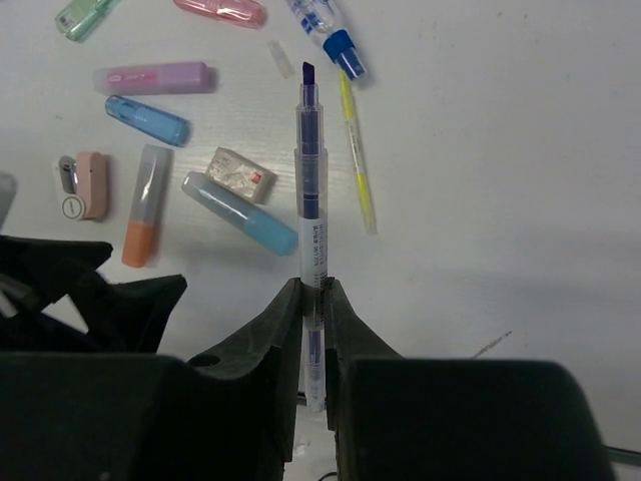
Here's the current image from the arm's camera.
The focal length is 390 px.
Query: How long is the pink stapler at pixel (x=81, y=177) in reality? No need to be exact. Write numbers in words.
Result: Six centimetres
